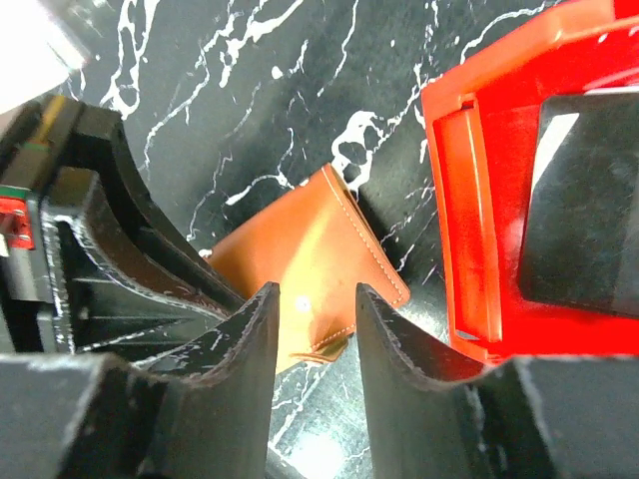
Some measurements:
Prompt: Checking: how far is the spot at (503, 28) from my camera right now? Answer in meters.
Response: About 0.174 m

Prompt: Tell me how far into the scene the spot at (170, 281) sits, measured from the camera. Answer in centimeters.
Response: About 16.5 cm

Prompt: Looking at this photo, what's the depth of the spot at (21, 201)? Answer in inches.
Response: About 4.2 in

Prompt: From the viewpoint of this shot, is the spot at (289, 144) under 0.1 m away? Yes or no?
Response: No

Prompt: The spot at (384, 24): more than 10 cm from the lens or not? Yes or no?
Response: Yes

